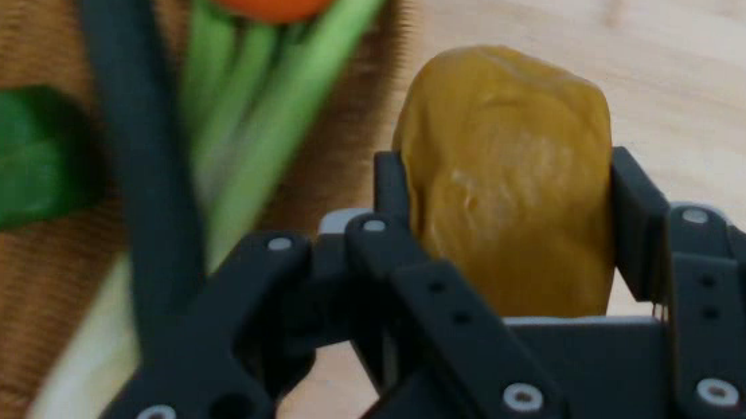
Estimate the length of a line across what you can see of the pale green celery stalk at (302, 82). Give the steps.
Actual span ≈ 2.6 cm
Endpoints: (282, 71), (327, 96)
Span in pixels = sqrt((327 - 282)^2 + (96 - 71)^2) = 51 px
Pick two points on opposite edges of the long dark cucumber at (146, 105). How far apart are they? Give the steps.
Actual span ≈ 3.2 cm
Endpoints: (103, 115), (174, 100)
Span in pixels = sqrt((174 - 103)^2 + (115 - 100)^2) = 73 px
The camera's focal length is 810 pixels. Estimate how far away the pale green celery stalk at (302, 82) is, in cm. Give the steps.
Depth = focal length * actual span / span in pixels = 810 * 2.6 / 51 = 41.3 cm
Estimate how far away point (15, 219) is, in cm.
35.4
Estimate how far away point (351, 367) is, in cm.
41.2
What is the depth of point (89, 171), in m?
0.38
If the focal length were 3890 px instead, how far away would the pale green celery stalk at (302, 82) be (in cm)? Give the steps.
Depth = focal length * actual span / span in pixels = 3890 * 2.6 / 51 = 198.3 cm
